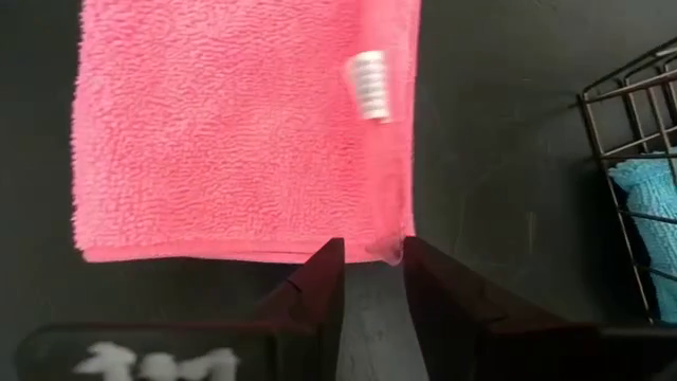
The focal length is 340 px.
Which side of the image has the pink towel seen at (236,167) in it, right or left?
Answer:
left
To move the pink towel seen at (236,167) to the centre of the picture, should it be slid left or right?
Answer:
right
